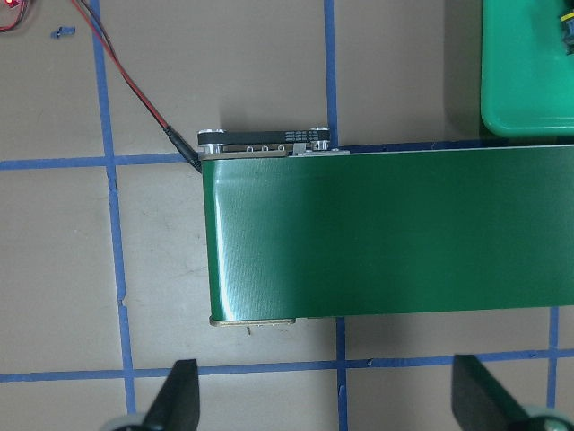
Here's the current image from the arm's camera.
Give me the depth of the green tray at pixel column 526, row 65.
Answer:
428 mm
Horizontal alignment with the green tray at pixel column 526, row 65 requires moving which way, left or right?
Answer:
right
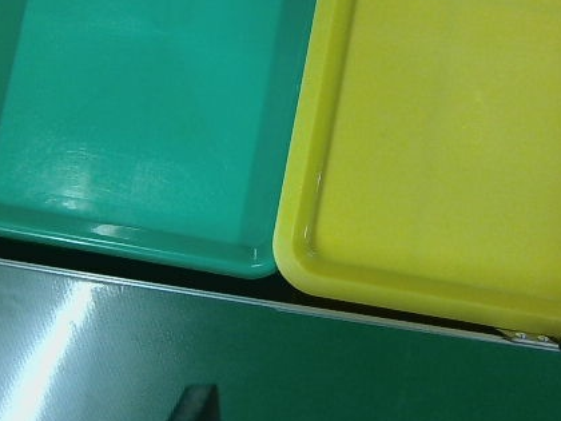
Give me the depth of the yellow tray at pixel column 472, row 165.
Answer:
467 mm
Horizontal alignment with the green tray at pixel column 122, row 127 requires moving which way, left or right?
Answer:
left
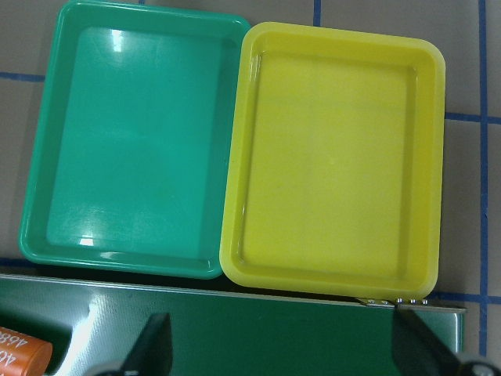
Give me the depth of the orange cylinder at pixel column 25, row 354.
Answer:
346 mm
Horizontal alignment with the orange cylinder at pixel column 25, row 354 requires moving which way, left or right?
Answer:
left
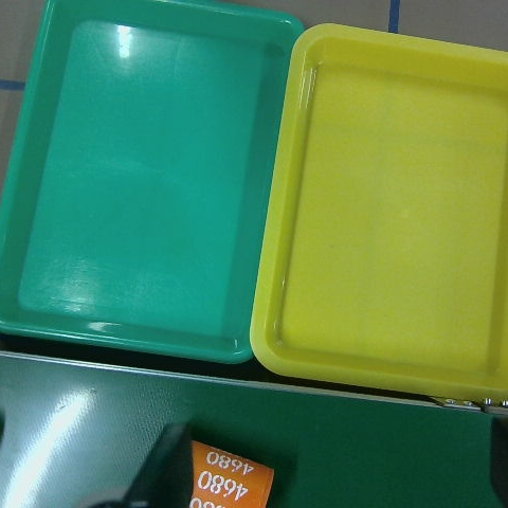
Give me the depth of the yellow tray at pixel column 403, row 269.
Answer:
471 mm
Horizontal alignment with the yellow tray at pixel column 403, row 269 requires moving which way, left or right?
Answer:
right
